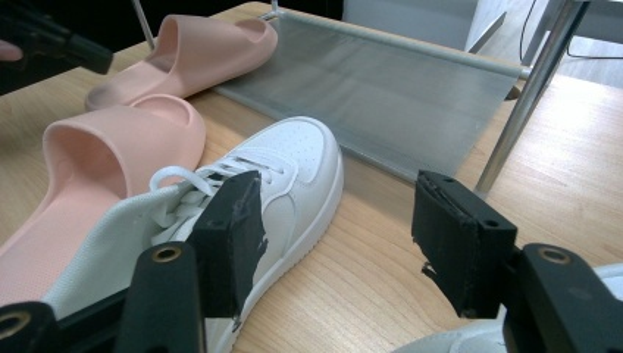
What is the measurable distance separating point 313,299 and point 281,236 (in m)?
0.055

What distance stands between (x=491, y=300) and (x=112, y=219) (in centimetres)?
16.2

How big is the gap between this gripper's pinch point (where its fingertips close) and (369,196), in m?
0.182

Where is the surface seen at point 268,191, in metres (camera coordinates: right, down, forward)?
(-0.027, 0.010, 0.204)

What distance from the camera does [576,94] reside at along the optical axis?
38.2 cm

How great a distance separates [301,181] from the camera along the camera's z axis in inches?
8.80

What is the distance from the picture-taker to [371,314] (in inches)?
8.54

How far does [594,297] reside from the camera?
0.055 meters

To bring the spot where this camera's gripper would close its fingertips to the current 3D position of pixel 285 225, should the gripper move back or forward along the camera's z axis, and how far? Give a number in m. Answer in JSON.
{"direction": "forward", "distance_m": 0.098}

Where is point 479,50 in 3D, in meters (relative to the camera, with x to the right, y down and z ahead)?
(0.994, -0.737, 1.869)

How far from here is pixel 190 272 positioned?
6.2cm

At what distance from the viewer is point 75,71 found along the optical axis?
498mm

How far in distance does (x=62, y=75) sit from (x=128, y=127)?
1.119 feet

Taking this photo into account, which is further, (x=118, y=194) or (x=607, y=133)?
(x=607, y=133)

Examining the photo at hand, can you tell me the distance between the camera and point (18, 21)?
0.972 ft

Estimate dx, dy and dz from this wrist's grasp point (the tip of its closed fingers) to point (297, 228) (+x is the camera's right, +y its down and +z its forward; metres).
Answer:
(-0.018, 0.030, 0.108)

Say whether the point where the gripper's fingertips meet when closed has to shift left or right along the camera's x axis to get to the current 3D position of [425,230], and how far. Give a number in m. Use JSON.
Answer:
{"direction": "right", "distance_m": 0.025}

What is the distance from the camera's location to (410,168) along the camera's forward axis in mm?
309

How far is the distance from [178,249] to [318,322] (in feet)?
0.560

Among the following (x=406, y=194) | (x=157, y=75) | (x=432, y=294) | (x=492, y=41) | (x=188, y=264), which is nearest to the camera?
(x=188, y=264)

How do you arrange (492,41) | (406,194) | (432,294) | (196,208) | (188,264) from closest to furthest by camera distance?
1. (188,264)
2. (196,208)
3. (432,294)
4. (406,194)
5. (492,41)

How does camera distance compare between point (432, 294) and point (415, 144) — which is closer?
point (432, 294)

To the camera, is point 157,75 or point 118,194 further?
point 157,75

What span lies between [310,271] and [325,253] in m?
0.019

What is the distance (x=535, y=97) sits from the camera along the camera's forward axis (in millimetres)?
190

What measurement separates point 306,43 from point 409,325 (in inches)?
17.44

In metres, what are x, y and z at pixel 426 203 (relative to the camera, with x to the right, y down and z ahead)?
(0.033, 0.008, 0.092)
